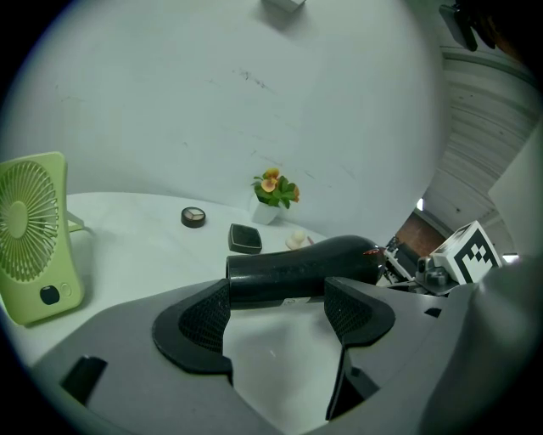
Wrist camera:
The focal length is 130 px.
[request] Of the surface at (265, 236) and the surface at (318, 204), which one is farther from the camera? Format: JSON
[reply] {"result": "surface at (318, 204)"}
[request] How far does the camera sit from the surface at (252, 223) in cm? Format: JSON
[reply] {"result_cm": 33.6}
[request] For the log: distance between the surface at (265, 236) and the surface at (347, 177) in cm? Format: JSON
[reply] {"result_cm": 37.1}
[request] need distance the surface at (367, 264) to the surface at (245, 119)
Give it in cm. Format: JSON
[reply] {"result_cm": 33.0}
[request] I'd like the distance from the camera to the surface at (245, 119). Give it in cm. Format: JSON
[reply] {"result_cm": 23.9}
